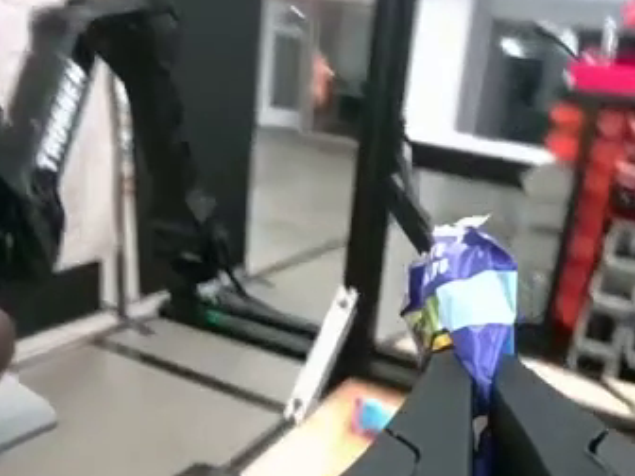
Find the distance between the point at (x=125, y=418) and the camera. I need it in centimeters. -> About 201.3 cm from the camera.
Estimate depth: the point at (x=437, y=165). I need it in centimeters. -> Its depth is about 379.7 cm.
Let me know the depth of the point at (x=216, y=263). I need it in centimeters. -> 77.6 cm from the camera.
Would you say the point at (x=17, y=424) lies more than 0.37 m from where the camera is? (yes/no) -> yes
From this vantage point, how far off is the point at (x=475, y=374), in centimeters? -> I'd estimate 9.1 cm.
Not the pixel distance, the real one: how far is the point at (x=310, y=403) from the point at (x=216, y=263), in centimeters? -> roughly 24.2 cm
